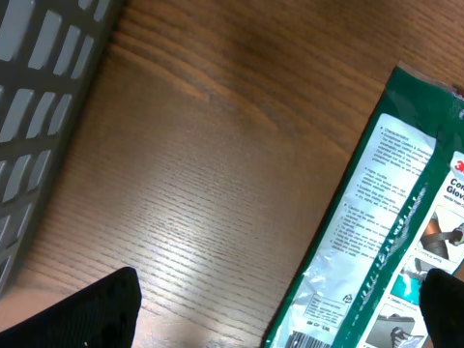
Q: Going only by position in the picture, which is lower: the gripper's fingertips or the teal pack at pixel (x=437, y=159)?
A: the gripper's fingertips
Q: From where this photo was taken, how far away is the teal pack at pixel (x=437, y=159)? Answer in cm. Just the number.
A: 25.5
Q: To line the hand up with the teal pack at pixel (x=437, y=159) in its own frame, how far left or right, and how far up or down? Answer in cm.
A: 13.0 to the right, 2.8 down
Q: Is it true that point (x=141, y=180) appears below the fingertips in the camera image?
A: no
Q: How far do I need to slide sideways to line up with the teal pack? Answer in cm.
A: 13.0 to the right
